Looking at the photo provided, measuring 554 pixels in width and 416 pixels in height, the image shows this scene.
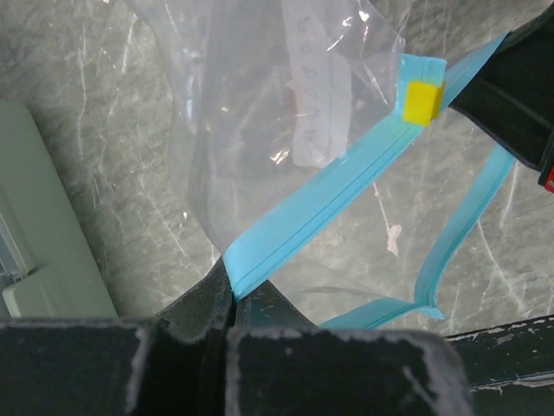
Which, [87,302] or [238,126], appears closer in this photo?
[238,126]

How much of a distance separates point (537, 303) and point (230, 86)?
1.187 ft

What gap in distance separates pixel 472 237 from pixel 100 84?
0.392 meters

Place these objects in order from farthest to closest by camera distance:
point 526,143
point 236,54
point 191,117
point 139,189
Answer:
point 139,189 → point 191,117 → point 236,54 → point 526,143

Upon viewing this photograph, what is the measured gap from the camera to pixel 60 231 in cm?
36.7

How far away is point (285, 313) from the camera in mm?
82

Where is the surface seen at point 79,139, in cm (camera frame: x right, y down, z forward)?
(-20.9, -7.2, 38.3)

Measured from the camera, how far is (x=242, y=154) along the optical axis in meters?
0.351

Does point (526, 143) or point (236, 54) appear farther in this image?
point (236, 54)

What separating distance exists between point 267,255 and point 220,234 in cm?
28.9

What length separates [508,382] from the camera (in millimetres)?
397

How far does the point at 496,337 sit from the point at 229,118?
0.345 metres

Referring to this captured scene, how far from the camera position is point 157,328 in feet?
0.123

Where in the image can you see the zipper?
(325, 194)

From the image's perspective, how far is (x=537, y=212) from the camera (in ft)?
1.150

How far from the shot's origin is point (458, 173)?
34.9cm

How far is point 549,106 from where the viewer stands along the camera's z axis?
16.7 centimetres

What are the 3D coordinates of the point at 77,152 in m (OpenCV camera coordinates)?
(-0.213, -0.060, 0.387)
